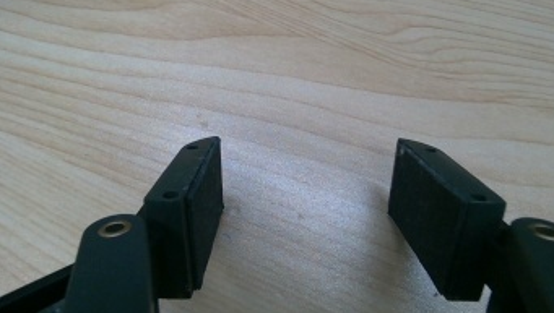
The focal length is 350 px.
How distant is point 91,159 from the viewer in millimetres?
117

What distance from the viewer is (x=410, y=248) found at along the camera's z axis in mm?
105

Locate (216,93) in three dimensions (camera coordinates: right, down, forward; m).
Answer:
(-0.022, -0.023, 0.130)

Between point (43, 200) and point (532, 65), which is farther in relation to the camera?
point (532, 65)

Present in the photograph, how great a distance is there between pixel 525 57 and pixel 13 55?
8.04 inches

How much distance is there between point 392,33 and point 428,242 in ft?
0.324

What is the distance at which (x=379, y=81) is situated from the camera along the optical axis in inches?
5.24

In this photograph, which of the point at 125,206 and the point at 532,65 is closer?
the point at 125,206

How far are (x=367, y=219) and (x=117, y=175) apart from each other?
80mm

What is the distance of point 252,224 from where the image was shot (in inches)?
4.19

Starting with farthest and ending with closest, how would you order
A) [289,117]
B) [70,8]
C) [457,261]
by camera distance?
1. [70,8]
2. [289,117]
3. [457,261]

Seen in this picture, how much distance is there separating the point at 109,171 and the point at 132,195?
1.2 cm

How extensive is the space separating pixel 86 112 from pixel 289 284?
92 mm

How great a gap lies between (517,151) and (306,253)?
81mm

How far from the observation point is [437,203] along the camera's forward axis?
7.4cm

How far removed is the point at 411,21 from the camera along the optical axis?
0.489 feet

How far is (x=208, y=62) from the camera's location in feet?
0.451

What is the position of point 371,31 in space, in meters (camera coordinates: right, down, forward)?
(0.039, -0.052, 0.146)

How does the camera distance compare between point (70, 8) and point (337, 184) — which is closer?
point (337, 184)

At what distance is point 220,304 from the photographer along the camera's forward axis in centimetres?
9.6

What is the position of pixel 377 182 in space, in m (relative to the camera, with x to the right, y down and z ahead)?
(0.032, 0.008, 0.113)

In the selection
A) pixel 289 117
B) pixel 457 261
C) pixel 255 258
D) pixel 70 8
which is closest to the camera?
pixel 457 261

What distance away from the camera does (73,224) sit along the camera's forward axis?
0.107 metres
